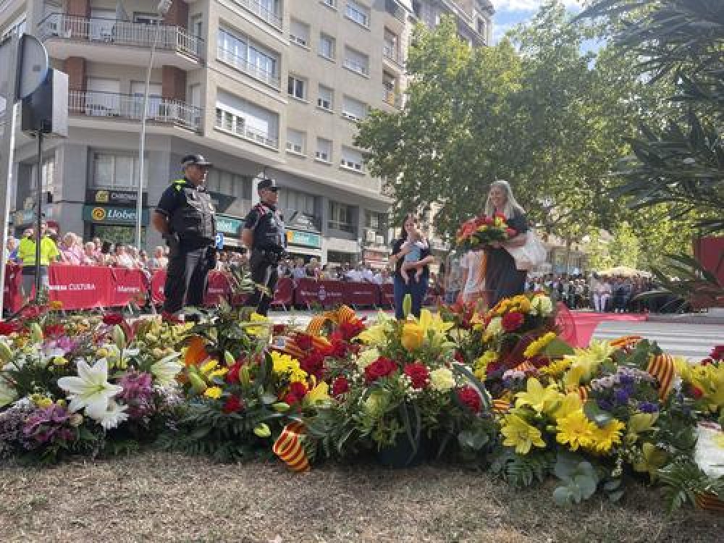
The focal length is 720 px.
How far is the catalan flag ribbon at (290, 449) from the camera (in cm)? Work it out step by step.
Edges: (295, 422), (295, 471)
Real size ≈ 22.1 cm
Size in pixels = 471 - 422 = 49 px
Depth = focal length · real size / size in pixels = 720 · 22.1 / 49 = 324.7 cm
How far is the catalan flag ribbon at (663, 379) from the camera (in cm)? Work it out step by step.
Edges: (650, 356), (668, 393)
Real size ≈ 19.0 cm
Size in pixels = √((668 - 650)² + (393 - 356)²) = 41 px
Depth = focal length · real size / size in pixels = 720 · 19.0 / 41 = 333.7 cm
